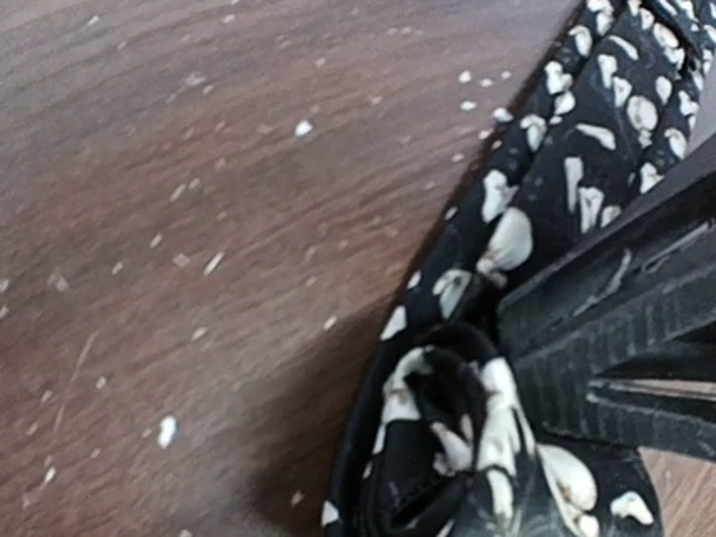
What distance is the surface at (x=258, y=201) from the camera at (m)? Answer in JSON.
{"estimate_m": 0.118}
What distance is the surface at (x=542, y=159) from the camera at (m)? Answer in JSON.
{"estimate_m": 0.152}
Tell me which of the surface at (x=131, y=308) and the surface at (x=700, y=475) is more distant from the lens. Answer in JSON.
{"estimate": "surface at (x=700, y=475)"}
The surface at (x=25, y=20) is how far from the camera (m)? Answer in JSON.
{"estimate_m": 0.109}
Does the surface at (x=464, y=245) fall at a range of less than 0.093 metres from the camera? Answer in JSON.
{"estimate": false}
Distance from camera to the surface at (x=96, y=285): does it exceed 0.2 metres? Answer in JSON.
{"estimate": false}
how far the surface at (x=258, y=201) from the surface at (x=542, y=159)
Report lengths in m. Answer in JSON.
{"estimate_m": 0.082}
